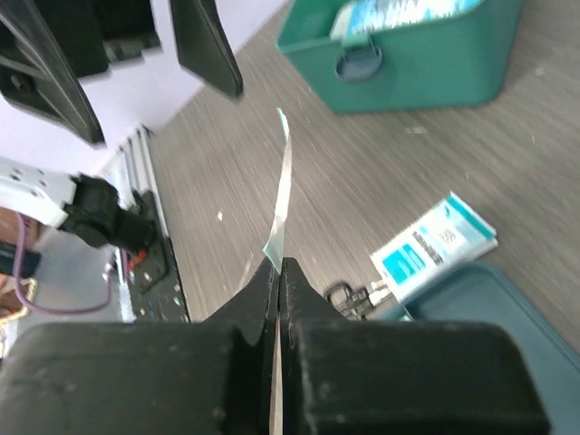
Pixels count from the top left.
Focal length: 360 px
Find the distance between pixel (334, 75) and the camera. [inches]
Pixel (334, 75) sits about 15.4in away.
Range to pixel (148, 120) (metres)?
I'd say 0.793m.
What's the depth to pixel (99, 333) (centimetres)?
About 3.4cm from the camera.
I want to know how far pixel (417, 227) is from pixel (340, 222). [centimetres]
Straight line: 9.0cm.
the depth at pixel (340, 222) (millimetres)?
I'd estimate 408mm.
